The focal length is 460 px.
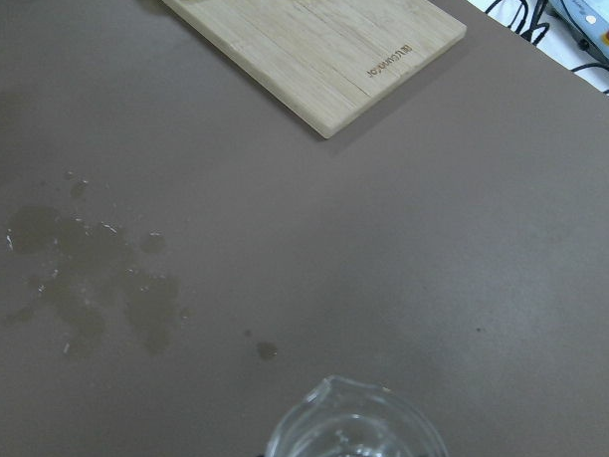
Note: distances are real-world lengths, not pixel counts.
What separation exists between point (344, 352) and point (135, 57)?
0.374 m

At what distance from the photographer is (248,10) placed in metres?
0.517

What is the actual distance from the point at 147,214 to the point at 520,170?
1.203ft

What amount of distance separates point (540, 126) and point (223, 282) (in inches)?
14.90

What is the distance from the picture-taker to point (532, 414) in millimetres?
355

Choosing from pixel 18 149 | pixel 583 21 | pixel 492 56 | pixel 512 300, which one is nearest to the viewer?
pixel 512 300

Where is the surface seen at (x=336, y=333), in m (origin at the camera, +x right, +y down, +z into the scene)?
(0.026, 0.084, 0.371)

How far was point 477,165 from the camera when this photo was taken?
0.465 meters

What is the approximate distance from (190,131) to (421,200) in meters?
0.234

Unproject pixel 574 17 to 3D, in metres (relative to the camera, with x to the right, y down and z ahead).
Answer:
(0.420, -0.328, 0.706)

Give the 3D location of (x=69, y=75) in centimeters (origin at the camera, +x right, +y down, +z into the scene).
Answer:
(-24.1, -15.7, 47.2)

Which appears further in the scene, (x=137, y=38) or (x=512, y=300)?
(x=137, y=38)

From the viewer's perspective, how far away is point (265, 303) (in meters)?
0.378

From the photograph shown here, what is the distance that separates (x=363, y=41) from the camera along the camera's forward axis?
20.07 inches

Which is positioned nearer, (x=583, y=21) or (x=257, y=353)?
(x=257, y=353)

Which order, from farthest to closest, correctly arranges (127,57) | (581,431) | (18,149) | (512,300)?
(127,57) > (18,149) > (512,300) > (581,431)

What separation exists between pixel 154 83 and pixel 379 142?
0.240 m

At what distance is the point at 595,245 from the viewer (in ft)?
1.422

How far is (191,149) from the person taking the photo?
17.40 inches

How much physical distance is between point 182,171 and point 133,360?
17.4cm

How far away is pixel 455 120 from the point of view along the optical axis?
491mm

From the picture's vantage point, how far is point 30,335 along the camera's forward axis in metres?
0.349

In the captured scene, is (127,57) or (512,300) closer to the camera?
(512,300)
